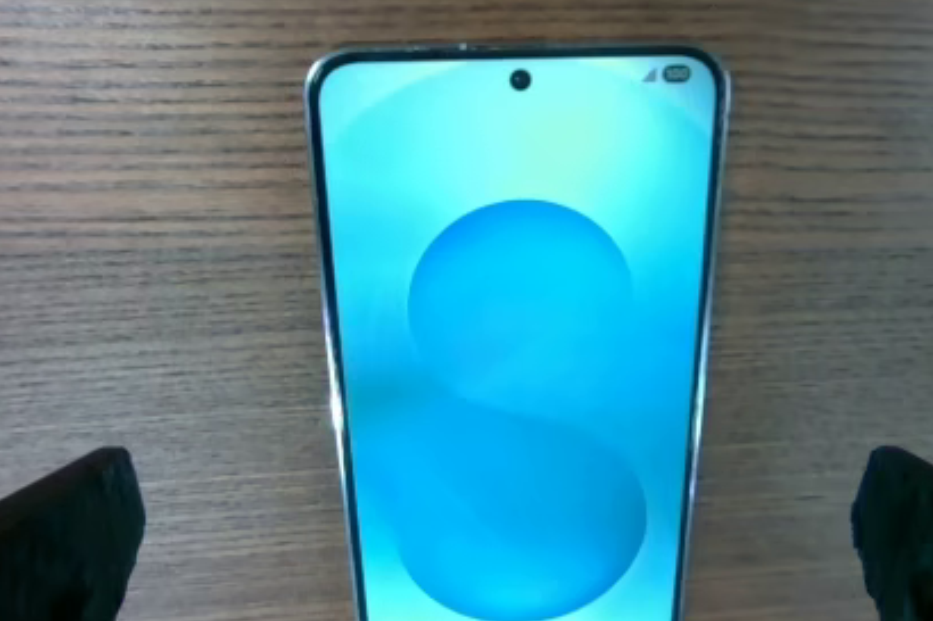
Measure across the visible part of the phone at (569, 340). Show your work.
Actual size ≈ 7.4 cm
Edges: (328, 340), (706, 340)
Apparent size = 706 - 328 = 378 px
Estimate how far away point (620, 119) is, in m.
0.128
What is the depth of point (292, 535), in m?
0.156
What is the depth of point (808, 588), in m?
0.175
